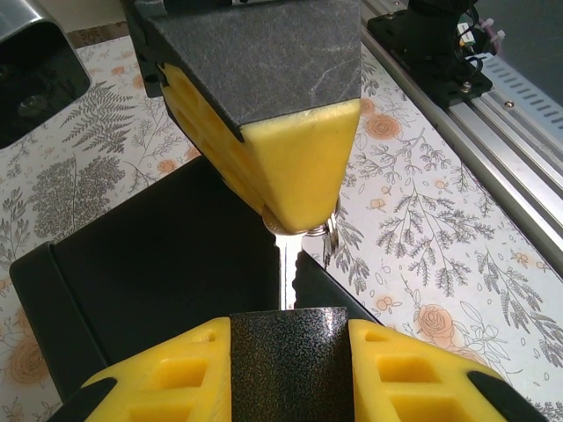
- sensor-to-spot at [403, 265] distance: 30 centimeters.
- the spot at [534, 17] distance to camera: 47 centimeters.
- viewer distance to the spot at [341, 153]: 10 centimeters.
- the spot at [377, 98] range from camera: 42 centimeters.
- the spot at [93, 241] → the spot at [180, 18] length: 8 centimeters.
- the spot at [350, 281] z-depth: 29 centimeters.
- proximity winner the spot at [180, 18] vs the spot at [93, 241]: The spot at [180, 18].
